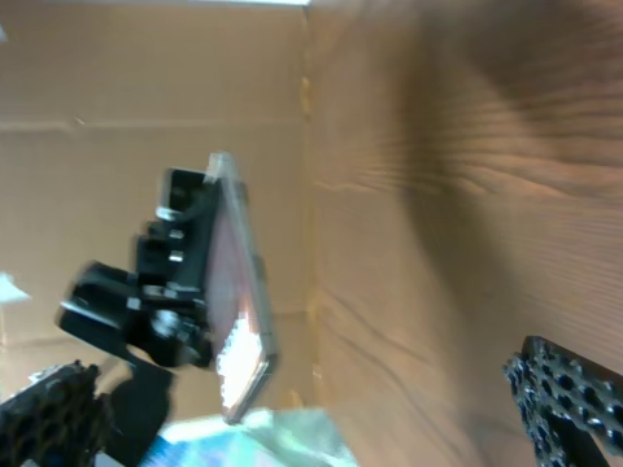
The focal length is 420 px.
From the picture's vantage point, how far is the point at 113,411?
0.312 metres

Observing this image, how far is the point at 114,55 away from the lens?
2.302 ft

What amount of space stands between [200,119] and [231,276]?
23.01 inches

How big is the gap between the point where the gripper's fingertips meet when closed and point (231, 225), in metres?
0.165

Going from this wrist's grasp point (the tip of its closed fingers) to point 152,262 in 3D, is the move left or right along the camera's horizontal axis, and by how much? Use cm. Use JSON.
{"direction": "left", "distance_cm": 11.4}

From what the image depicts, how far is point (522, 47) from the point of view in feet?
1.009

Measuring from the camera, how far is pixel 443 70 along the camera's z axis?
400 millimetres

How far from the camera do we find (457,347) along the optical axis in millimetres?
408

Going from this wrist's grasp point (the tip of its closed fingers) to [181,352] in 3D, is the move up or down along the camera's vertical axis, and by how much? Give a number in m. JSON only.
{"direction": "down", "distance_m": 0.067}

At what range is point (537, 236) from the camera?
1.006ft

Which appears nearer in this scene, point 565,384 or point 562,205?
point 565,384

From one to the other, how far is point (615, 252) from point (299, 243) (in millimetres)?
633

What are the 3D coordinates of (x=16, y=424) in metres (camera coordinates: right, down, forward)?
(-0.052, 0.034, 0.070)

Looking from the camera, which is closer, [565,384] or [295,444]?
[565,384]

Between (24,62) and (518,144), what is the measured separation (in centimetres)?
74.4

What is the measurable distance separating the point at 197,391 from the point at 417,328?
0.531 m

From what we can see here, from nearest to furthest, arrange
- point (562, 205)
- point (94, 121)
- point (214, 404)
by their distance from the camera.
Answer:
point (562, 205) → point (94, 121) → point (214, 404)

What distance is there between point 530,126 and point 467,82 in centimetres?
8.5

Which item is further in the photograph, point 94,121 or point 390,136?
point 94,121

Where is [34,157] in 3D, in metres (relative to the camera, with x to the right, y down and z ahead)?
(-0.470, -0.129, 0.684)

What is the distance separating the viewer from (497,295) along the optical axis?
13.78 inches

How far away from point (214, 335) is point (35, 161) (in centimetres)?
61.1

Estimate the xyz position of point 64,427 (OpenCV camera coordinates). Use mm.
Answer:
(-51, 40, 83)

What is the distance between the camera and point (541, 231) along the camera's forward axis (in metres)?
0.303

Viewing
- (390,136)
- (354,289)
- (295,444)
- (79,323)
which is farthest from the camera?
(295,444)

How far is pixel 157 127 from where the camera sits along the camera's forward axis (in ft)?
2.422

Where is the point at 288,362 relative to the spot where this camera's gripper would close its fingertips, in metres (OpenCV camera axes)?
(-0.043, 0.236, 0.788)
